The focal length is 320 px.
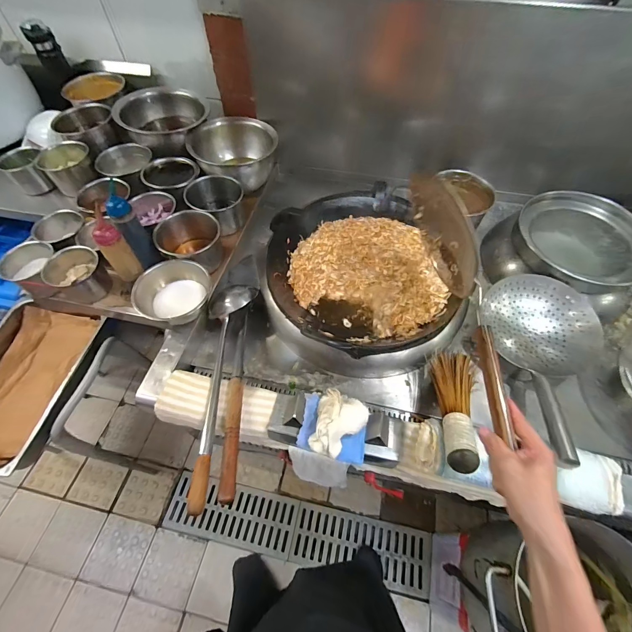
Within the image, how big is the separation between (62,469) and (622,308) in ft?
6.834

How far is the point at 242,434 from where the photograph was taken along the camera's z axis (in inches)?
24.42

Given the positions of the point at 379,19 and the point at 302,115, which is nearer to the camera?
the point at 302,115

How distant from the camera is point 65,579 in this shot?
1156mm

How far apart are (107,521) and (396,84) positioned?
85.86 inches

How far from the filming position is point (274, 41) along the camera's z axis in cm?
88.1

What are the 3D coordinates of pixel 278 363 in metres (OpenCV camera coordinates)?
(-0.094, 0.119, 0.796)

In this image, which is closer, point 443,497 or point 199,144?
point 199,144

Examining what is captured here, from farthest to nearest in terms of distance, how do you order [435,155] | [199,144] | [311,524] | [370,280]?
[311,524] → [435,155] → [199,144] → [370,280]

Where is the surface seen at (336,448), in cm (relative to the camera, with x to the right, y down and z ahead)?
(3.8, 24.0, 57.4)

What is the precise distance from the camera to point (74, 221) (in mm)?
891

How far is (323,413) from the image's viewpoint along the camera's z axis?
0.576m

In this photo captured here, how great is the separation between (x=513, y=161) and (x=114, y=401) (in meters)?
2.000

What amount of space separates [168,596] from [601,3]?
210.4 centimetres

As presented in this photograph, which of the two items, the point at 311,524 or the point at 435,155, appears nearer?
the point at 435,155

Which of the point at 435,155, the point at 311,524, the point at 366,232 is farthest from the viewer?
the point at 311,524

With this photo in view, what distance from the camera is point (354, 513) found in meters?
1.277

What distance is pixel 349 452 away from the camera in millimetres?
584

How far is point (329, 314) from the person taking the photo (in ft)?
2.344

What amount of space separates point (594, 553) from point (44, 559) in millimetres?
1767

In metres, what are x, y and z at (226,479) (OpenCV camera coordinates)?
(-0.151, 0.274, 0.532)

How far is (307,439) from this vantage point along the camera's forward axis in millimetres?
594

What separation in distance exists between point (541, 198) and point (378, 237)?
18.65 inches
